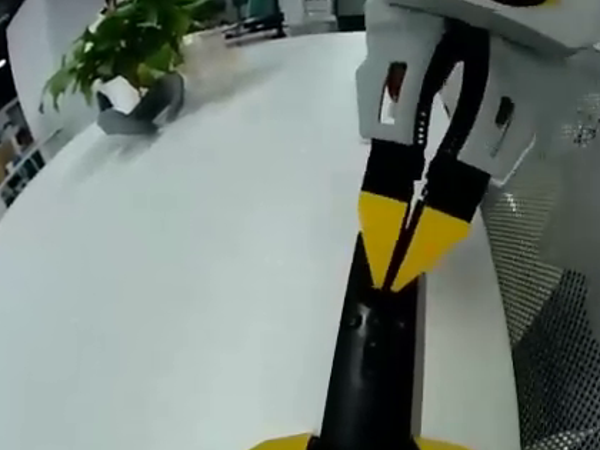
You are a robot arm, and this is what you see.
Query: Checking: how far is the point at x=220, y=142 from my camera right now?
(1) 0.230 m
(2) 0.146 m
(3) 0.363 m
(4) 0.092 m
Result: (3) 0.363 m
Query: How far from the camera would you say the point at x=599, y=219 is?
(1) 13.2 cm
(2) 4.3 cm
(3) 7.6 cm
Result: (1) 13.2 cm
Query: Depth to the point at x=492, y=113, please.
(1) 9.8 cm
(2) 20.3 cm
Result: (1) 9.8 cm
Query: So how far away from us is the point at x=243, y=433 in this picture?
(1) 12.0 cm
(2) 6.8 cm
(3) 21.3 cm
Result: (1) 12.0 cm
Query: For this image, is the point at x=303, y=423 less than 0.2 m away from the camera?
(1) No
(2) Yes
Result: (2) Yes
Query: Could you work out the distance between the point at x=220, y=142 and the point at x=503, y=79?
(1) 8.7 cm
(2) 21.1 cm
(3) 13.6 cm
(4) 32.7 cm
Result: (4) 32.7 cm
